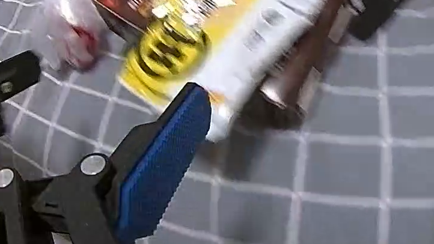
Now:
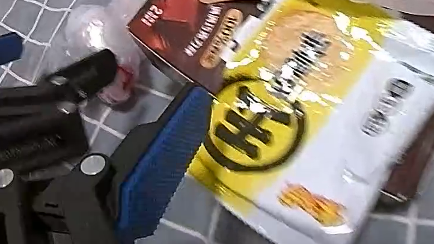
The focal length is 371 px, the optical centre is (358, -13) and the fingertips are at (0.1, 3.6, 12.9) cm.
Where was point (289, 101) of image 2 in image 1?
[197, 31]
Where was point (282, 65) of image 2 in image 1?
[193, 7]
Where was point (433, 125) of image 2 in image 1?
[304, 47]
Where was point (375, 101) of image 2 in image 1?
[255, 27]
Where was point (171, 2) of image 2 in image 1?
out of view
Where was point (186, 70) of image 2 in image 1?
[131, 19]
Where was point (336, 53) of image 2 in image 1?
out of view
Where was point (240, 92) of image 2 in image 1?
[164, 27]
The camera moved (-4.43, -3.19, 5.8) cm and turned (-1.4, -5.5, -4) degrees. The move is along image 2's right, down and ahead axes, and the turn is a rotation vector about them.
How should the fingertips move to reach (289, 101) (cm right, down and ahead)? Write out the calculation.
Match in image 1: (197, 31)
Lens distortion: noticeable, but triangulation still works here
Corrected for the turn = (197, 31) rotated by (1.4, 5.5, 4) degrees = (236, 11)
Parallax in y = 11 - 101 = -90 px
Pixels from centre = 11 - (-13) = 24 px
Depth = (focal length × move down - pixels from centre × move ahead) / parallax = (371 × (-3.19) - 24 × 5.8) / (-90) = (-1183.49 - 139.2) / (-90) = -1322.69 / (-90) = 14.7 cm
Right of the camera ≈ -2.9 cm
Down from the camera ≈ 4.7 cm
Offset = (right, down, depth) - fingertips = (-2.9, 4.7, 14.7) - (0.1, 3.6, 12.9) = (-3.0, 1.1, 1.8) cm
If I closed now, would that point be between the fingertips? maybe
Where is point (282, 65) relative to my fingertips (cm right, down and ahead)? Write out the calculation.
Match in image 1: (193, 7)
Lens distortion: noticeable, but triangulation still works here
Corrected for the turn = (193, 7) rotated by (1.4, 5.5, 4) degrees = (233, -13)
Parallax in y = -13 - 65 = -78 px
Pixels from centre = -13 - (-13) = 0 px
Depth = (focal length × move down - pixels from centre × move ahead) / parallax = (371 × (-3.19) - 0 × 5.8) / (-78) = (-1183.49 - 0) / (-78) = -1183.49 / (-78) = 15.2 cm
Right of the camera ≈ -3.2 cm
Down from the camera ≈ 3.3 cm
Offset = (right, down, depth) - fingertips = (-3.2, 3.3, 15.2) - (0.1, 3.6, 12.9) = (-3.3, -0.3, 2.3) cm
If I closed now, would that point be between the fingertips? no
